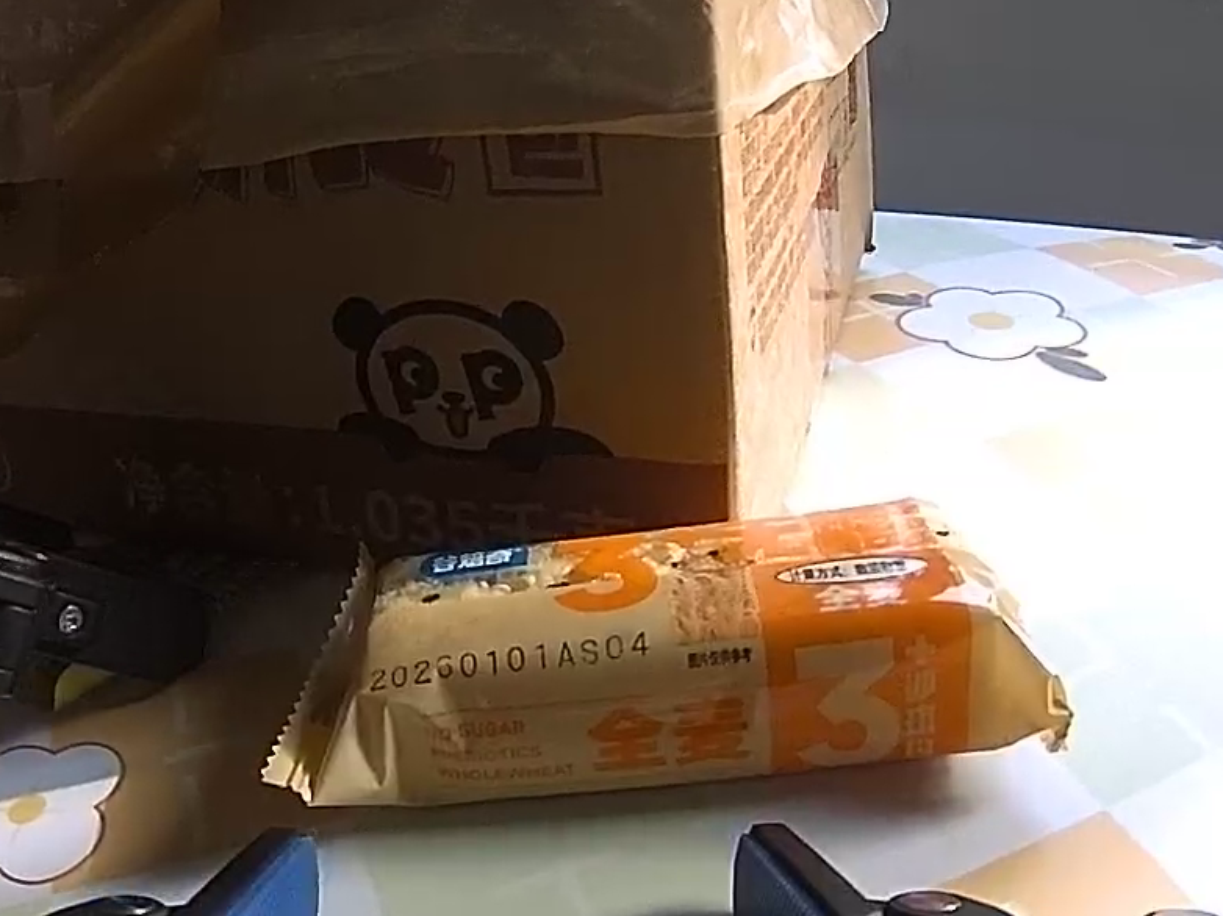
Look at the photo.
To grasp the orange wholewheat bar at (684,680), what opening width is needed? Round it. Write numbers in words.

Four centimetres

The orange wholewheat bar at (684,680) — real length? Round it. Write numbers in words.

Twelve centimetres

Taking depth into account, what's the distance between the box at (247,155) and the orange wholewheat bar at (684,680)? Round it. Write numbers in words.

Twelve centimetres

